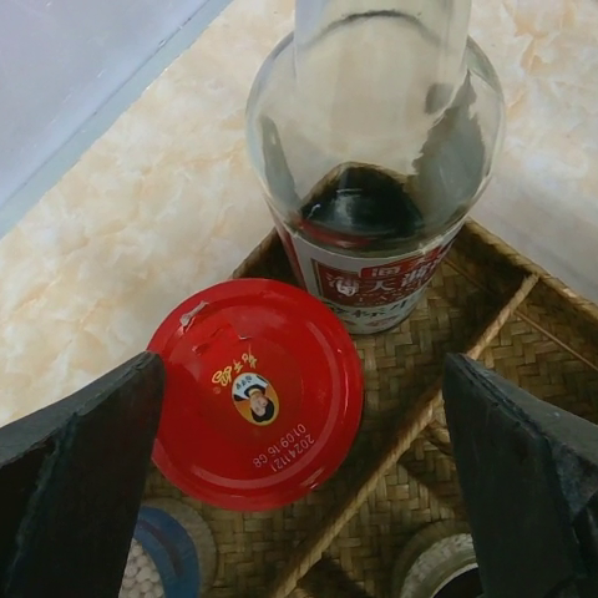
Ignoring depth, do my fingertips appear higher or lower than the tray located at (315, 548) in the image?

Higher

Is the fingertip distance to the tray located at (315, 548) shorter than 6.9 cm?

No

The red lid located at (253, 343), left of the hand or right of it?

Left

